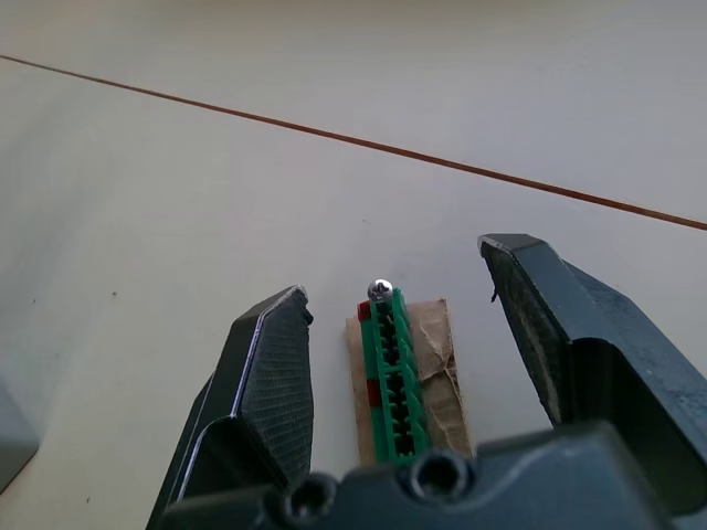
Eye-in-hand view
In this image, the depth of point <370, 139> is roughly 15 cm.
Point <481, 204> and the green strip near <394, 377> sit about 6 cm from each other.
Given the green strip near <394, 377> and point <650, 245>, the farther one from the lens is point <650, 245>.
The direct distance between point <685, 248> and point <650, 245> works out to 1 cm.
Of point <366, 415> and point <481, 204>, the lower depth value goes to point <366, 415>.
In this image, the depth of point <685, 248> is roughly 12 cm.
In camera coordinates, point <527, 173> has a depth of 14 cm.
From where the picture was taken, point <420, 266> is about 12 cm away.
